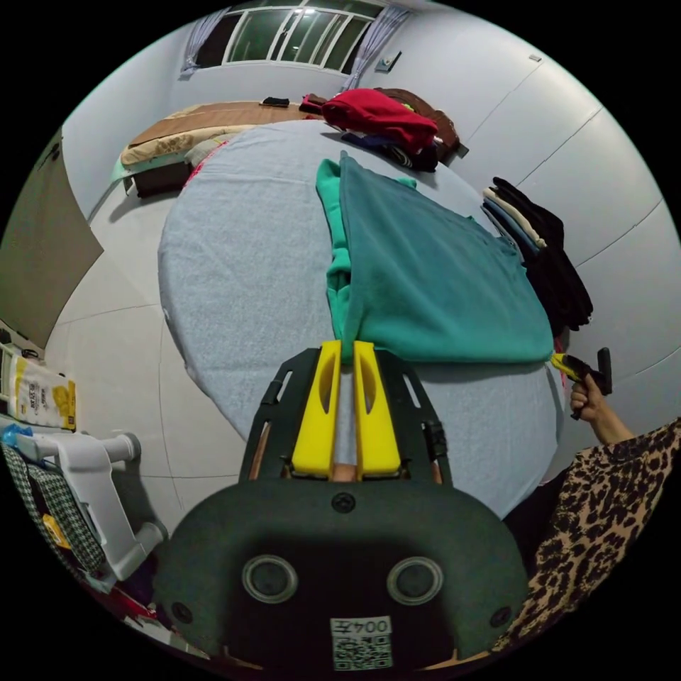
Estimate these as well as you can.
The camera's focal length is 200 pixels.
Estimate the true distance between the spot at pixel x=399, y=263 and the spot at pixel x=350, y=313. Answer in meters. About 0.098 m
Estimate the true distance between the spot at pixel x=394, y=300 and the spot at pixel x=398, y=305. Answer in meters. About 0.007 m
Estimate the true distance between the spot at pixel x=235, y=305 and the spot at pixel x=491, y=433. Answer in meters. About 0.323 m
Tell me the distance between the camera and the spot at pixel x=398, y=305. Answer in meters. About 0.190 m
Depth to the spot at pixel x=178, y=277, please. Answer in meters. About 0.135 m
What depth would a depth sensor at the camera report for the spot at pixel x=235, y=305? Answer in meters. About 0.148 m
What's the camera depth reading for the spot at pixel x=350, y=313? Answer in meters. About 0.169 m
